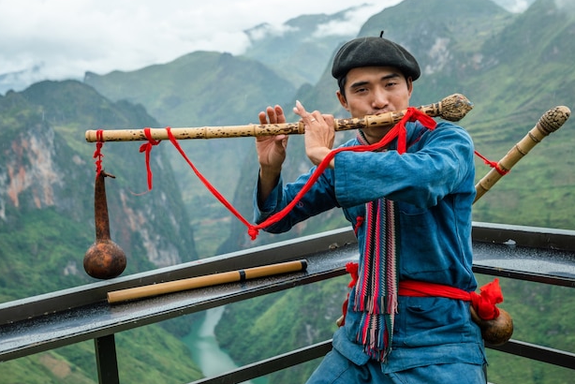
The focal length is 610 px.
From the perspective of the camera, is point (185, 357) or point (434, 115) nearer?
point (434, 115)

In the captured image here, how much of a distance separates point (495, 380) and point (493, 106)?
1716 inches

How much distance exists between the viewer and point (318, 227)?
66364mm

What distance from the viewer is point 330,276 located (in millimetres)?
2759

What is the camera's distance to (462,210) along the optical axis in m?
1.98

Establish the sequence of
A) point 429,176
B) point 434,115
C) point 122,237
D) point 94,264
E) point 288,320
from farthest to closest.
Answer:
point 122,237, point 288,320, point 94,264, point 434,115, point 429,176

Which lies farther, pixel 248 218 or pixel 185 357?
pixel 248 218

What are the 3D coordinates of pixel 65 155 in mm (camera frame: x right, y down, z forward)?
(-25556, -4143, 69922)

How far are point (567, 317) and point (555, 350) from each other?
138 ft

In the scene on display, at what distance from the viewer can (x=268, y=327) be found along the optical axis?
56640 millimetres

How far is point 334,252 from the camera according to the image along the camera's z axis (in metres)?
3.19

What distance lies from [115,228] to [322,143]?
72904 mm

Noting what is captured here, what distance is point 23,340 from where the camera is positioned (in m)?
2.15

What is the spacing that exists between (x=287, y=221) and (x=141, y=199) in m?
76.8

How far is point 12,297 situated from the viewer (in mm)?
50210

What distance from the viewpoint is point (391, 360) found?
1.93m

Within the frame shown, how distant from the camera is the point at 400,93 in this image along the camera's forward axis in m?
2.05

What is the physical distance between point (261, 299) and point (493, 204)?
25.2m

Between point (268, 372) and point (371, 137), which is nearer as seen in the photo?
point (371, 137)

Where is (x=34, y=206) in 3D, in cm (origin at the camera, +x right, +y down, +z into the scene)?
(-2692, 154, 6467)

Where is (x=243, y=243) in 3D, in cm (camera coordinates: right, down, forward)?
(-518, 607, 7237)

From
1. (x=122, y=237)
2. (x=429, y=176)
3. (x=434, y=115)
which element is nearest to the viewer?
(x=429, y=176)

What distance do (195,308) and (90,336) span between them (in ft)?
1.36
